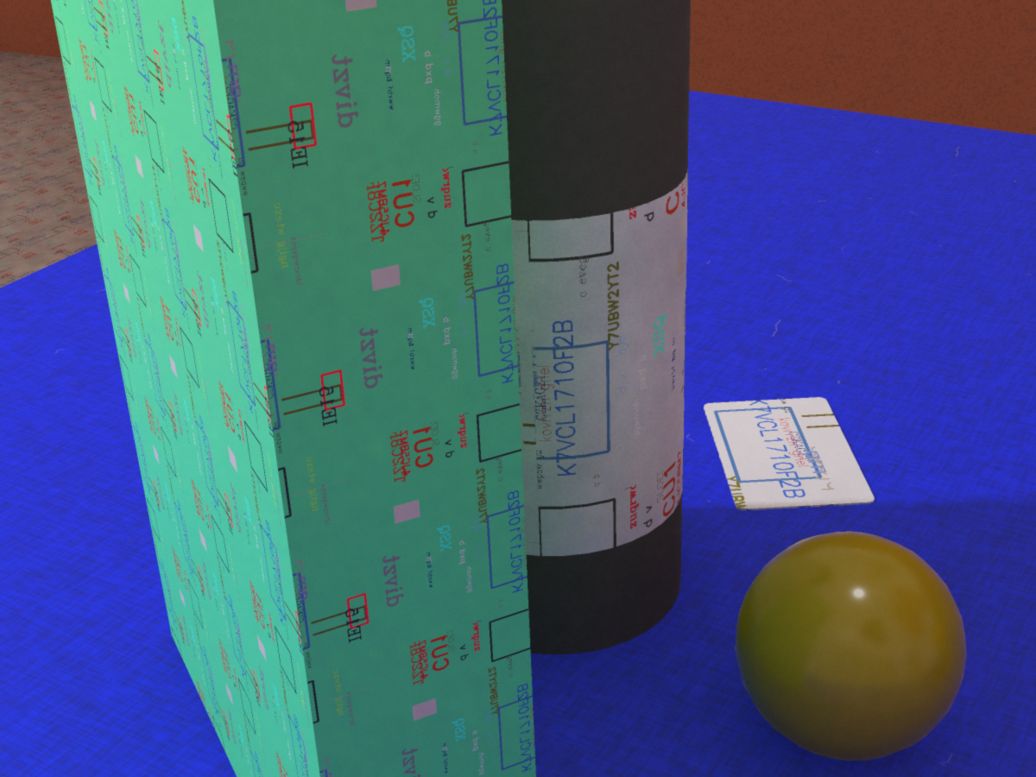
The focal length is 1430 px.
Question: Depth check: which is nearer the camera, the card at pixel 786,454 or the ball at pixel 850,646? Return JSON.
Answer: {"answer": "ball"}

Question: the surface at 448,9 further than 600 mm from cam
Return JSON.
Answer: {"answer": false}

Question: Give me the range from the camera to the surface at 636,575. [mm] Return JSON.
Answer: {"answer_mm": 473}

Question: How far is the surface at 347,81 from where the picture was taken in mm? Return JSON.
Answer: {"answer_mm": 248}

